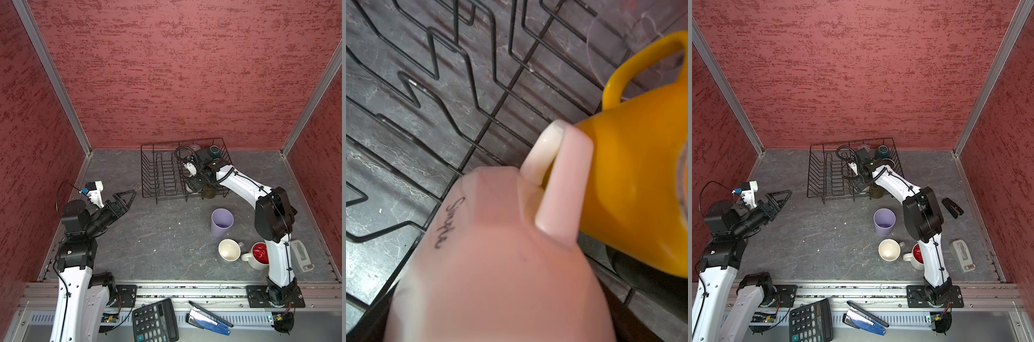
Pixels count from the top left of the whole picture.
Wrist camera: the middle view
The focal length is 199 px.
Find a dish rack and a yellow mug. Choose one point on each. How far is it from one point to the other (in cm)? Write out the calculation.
Dish rack: at (365, 197), depth ≈ 17.5 cm
Yellow mug: at (643, 189), depth ≈ 7.9 cm
Offset in the image plane ≈ 17.4 cm
Depth offset = 17.5 − 7.9 = 9.6 cm
Distance = √(offset in the image plane² + depth offset²) = √(17.4² + 9.6²) = 19.9 cm
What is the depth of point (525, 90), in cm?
18.9
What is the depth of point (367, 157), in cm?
17.4
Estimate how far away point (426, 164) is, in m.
0.180
